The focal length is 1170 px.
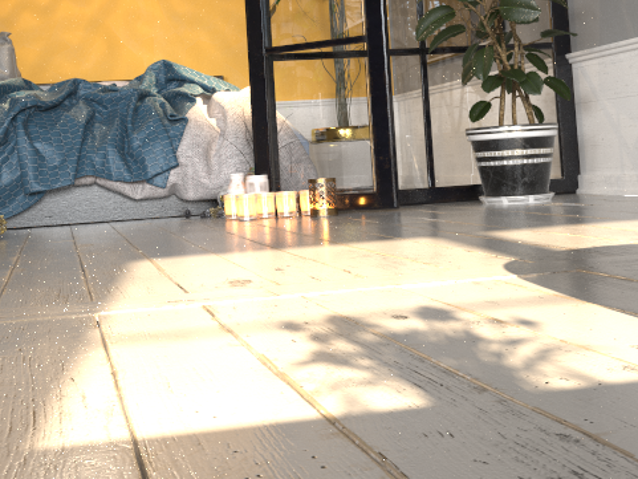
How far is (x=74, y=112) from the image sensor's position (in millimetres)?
5103

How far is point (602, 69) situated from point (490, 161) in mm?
692

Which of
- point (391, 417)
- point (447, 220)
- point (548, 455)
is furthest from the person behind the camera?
point (447, 220)

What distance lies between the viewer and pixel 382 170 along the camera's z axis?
4.41 meters

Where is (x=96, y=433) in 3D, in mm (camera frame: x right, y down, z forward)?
(-181, 155, 988)

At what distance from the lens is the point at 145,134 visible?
16.4 ft

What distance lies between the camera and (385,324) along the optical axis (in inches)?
58.7

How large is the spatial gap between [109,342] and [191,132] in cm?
363

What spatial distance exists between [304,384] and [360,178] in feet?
11.0

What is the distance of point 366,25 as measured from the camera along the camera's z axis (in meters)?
4.39

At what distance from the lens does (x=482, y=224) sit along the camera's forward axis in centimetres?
331

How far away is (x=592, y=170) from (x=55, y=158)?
2.25 meters

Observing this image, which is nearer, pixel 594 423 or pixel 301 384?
pixel 594 423

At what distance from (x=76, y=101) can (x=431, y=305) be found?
3.85m

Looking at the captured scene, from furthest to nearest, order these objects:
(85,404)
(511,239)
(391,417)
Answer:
(511,239) → (85,404) → (391,417)

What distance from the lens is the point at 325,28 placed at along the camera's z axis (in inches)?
177

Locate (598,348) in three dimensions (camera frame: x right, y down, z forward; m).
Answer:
(0.29, 0.11, 1.23)

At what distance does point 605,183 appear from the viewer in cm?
477

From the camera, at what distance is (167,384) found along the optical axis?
1.19 meters

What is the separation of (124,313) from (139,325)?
0.51 ft

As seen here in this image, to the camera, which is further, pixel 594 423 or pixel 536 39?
pixel 536 39

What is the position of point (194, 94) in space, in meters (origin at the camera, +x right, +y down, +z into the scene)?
(-0.56, -0.65, 5.27)

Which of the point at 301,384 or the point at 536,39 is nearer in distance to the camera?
the point at 301,384
